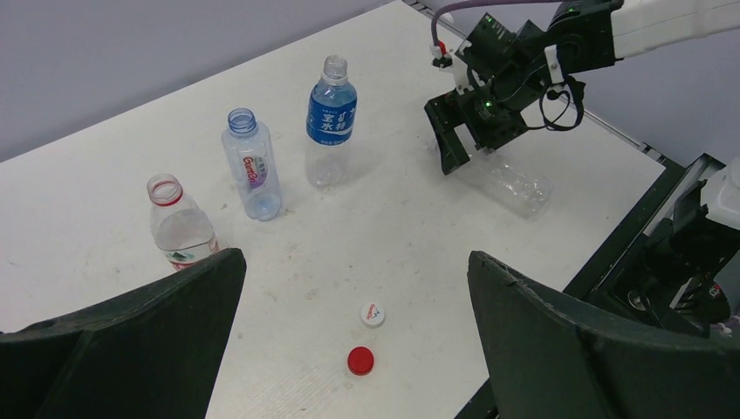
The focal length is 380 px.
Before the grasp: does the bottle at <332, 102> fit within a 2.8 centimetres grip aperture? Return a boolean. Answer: false
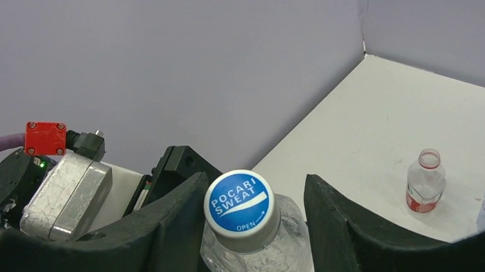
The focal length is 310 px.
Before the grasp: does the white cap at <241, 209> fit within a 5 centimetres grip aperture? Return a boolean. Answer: true
